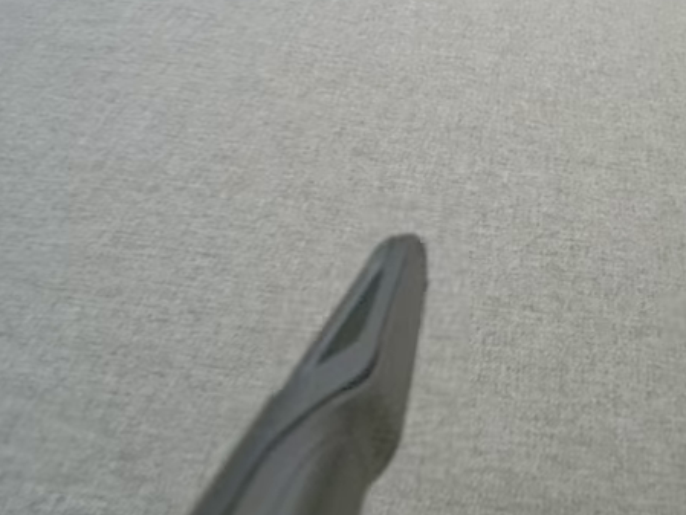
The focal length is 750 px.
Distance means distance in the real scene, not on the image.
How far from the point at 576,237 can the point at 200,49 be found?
15.9cm

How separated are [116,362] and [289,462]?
13.1cm

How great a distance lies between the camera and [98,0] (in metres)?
0.324

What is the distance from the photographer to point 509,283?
21.0 centimetres

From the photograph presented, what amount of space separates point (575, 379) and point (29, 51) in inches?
8.83

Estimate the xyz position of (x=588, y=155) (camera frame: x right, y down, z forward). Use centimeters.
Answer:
(8.3, -3.5, 24.8)

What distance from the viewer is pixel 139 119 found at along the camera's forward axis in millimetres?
265

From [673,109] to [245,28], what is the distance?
0.171m

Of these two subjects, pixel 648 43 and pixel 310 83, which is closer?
pixel 310 83

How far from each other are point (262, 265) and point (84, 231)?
49mm

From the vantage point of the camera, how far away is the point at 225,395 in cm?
19.3

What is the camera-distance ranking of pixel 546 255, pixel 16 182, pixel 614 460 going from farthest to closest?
1. pixel 16 182
2. pixel 546 255
3. pixel 614 460

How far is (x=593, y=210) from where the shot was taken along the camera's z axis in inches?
8.98

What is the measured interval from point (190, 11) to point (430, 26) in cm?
9.4

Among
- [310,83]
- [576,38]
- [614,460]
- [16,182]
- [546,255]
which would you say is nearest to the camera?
[614,460]

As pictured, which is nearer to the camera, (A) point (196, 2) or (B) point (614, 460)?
(B) point (614, 460)

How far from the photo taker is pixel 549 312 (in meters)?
0.202

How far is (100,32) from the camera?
0.305 m

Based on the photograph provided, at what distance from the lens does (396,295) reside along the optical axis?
0.096 meters

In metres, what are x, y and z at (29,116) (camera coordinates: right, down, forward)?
(-0.096, -0.045, 0.267)

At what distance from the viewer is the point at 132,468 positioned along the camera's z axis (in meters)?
0.183

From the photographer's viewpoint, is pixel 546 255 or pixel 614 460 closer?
pixel 614 460

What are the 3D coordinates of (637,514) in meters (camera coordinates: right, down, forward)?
(0.066, 0.060, 0.165)
